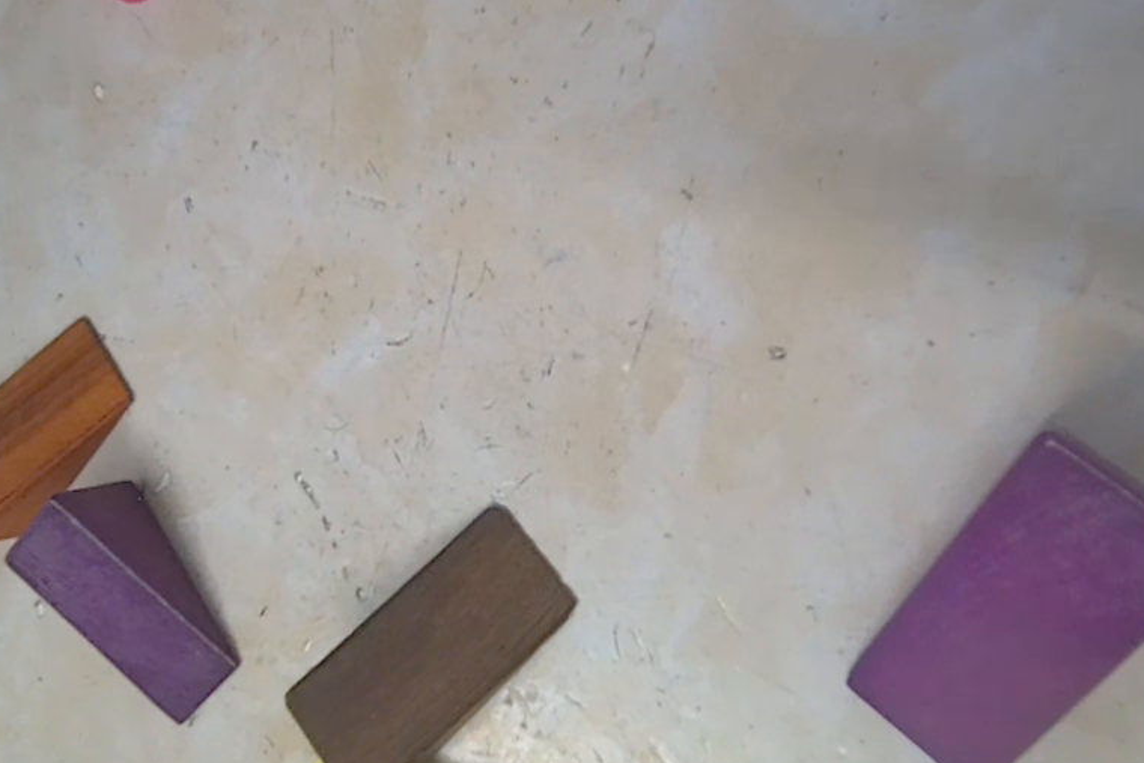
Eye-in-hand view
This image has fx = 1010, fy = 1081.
Prompt: Dragging the purple block at column 1070, row 565 to the left in the image: away from the centre or toward the centre?
Response: toward the centre

Prompt: To switch this shot from landscape to portrait, suppose you rotate it a quarter turn to the right, clockwise. Would the purple block at column 1070, row 565 then sit below or above the dark brown block at column 479, row 608?
Response: below

